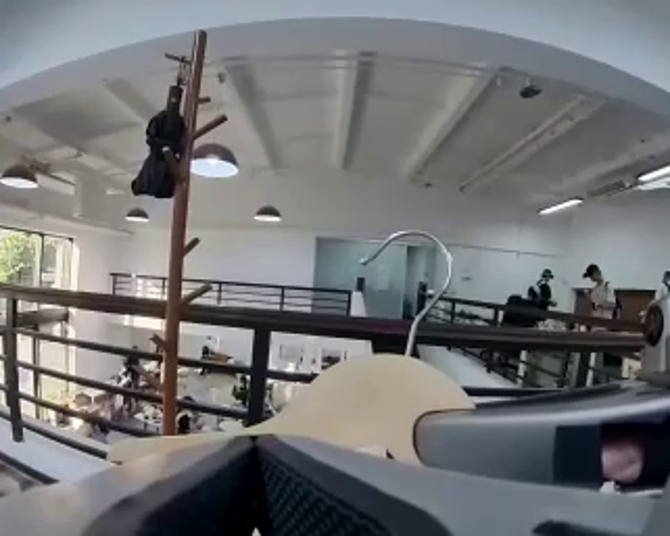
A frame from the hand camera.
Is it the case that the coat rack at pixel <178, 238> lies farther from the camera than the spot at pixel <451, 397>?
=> yes
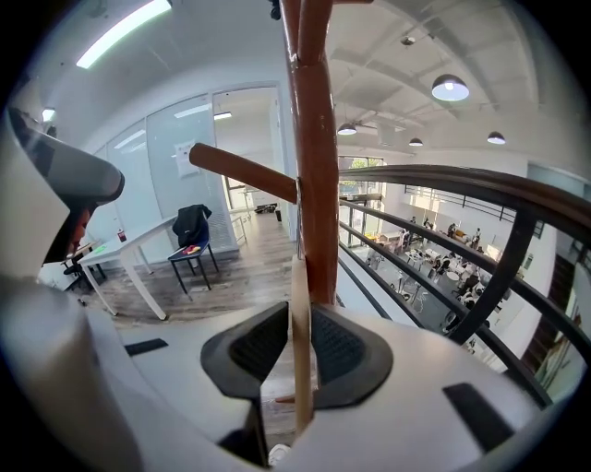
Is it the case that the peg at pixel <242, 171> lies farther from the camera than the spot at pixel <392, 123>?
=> no
